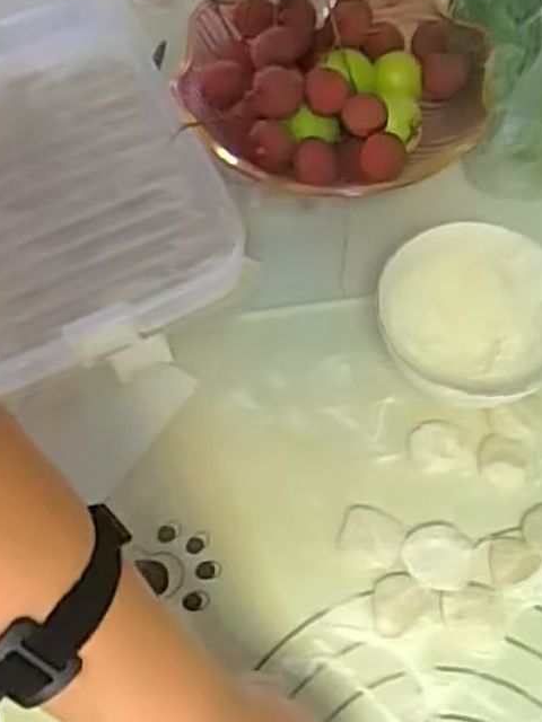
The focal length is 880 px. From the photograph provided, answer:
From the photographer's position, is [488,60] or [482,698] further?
[488,60]

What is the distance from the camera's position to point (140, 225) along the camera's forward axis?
620 millimetres

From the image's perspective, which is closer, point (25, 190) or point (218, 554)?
point (218, 554)

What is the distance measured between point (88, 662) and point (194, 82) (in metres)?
0.467

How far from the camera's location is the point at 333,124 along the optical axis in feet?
2.111

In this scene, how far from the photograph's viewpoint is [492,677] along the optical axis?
1.710 ft

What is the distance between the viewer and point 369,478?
575 mm

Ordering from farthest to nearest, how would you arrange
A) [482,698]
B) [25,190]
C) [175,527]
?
[25,190] → [175,527] → [482,698]

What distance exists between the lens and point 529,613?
0.534 meters

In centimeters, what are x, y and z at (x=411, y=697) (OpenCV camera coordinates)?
(8.2, 19.5, 52.0)

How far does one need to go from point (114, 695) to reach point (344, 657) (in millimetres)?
205

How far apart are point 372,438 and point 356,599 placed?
0.106 meters

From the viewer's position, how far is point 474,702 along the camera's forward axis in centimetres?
51.7

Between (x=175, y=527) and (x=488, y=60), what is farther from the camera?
(x=488, y=60)

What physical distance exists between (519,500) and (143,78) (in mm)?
415

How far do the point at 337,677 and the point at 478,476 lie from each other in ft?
0.500

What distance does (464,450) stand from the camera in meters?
0.574

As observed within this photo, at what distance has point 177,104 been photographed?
2.156 ft

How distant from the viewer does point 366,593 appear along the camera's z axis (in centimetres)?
54.2

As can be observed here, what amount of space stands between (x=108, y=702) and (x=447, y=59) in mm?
515

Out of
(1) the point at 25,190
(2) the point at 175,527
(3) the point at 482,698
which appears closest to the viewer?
(3) the point at 482,698

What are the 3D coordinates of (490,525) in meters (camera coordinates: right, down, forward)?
(0.139, 0.103, 0.555)

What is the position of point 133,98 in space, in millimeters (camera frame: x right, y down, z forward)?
(-104, -201, 667)
